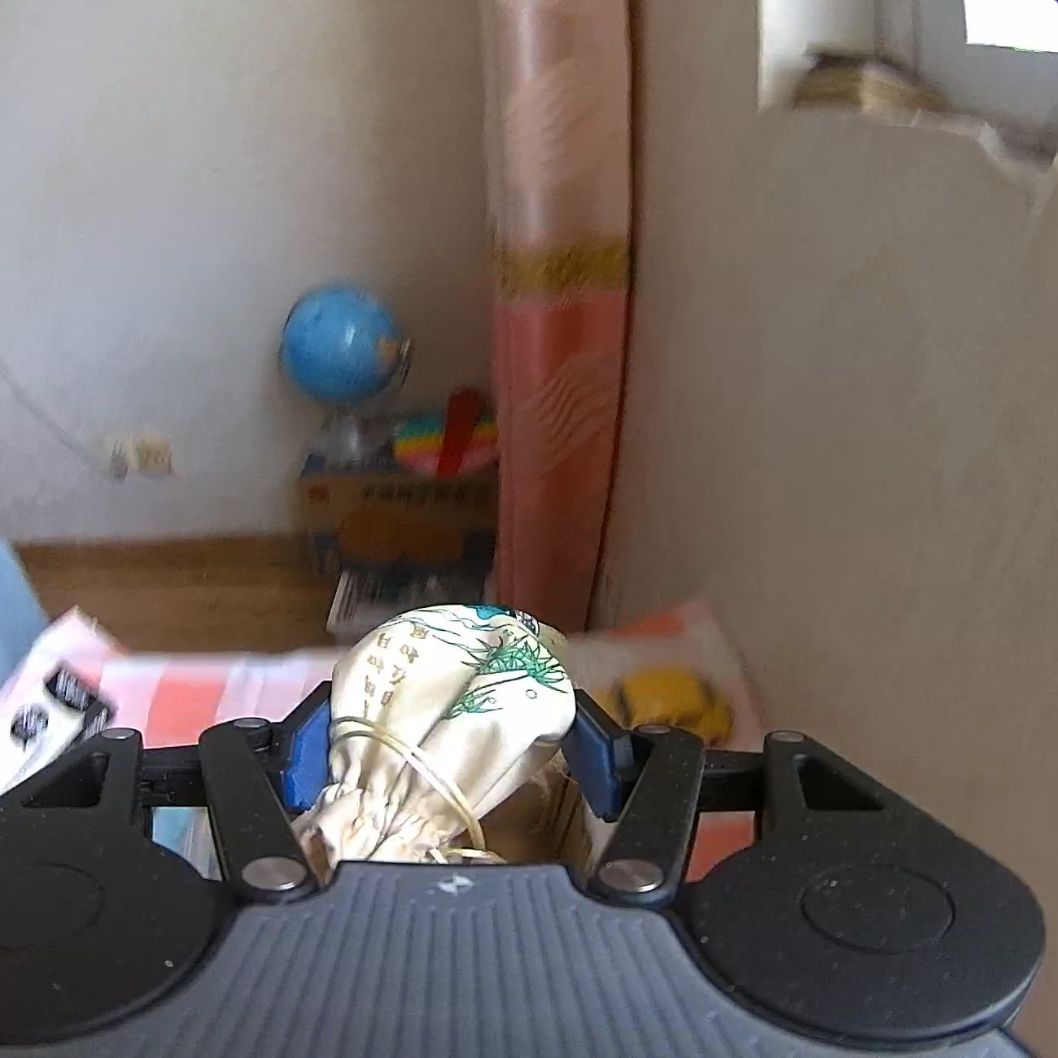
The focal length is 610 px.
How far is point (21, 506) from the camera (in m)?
1.251
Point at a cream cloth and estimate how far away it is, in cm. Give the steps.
Pixel: (450, 703)
Endpoints: (332, 717), (538, 770)
Apparent size = √((538 - 332)² + (770 - 717)²) = 213 px
Actual size ≈ 4.8 cm
Depth = focal length · actual size / apparent size = 610 · 4.8 / 213 = 13.7 cm
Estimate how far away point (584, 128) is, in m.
0.490
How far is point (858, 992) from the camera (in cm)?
3.7
